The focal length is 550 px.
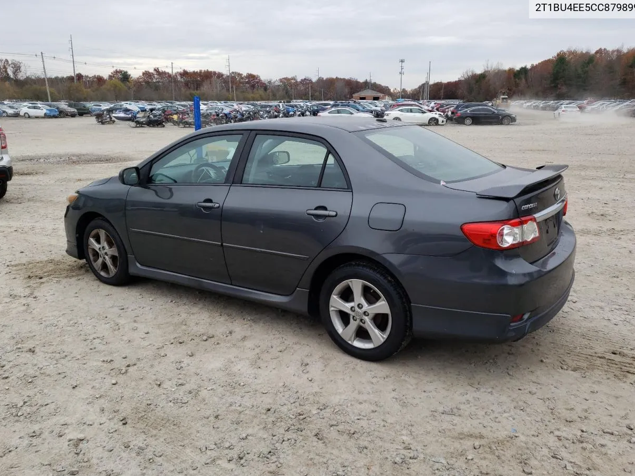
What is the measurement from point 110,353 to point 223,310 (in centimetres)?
105

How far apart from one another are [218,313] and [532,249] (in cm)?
260

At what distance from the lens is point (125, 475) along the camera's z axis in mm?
2698

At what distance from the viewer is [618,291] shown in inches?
193

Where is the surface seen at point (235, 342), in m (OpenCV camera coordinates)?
(-0.62, 0.79, 4.09)

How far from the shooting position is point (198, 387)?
348 centimetres

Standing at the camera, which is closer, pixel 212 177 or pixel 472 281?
pixel 472 281

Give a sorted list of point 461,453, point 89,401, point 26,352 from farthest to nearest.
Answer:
1. point 26,352
2. point 89,401
3. point 461,453

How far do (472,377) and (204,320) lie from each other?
2.16m

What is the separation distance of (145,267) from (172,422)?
2101 millimetres

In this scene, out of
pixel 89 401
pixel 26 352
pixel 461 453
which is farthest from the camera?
pixel 26 352

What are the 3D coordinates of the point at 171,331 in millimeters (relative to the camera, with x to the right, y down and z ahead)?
(-1152, 739, 4310)

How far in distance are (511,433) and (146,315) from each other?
3.03m

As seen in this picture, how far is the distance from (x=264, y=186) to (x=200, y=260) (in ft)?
2.82

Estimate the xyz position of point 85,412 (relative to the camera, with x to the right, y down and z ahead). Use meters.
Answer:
(-1.37, 1.03, 3.22)

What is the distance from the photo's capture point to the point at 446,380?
351 cm

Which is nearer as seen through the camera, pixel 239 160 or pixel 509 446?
pixel 509 446

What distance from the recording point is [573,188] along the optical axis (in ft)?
34.2

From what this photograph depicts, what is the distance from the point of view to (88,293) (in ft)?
16.8

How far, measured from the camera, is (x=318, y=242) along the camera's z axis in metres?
3.71

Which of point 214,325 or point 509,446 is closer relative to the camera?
point 509,446

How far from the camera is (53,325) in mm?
4432

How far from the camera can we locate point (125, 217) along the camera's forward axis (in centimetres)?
491
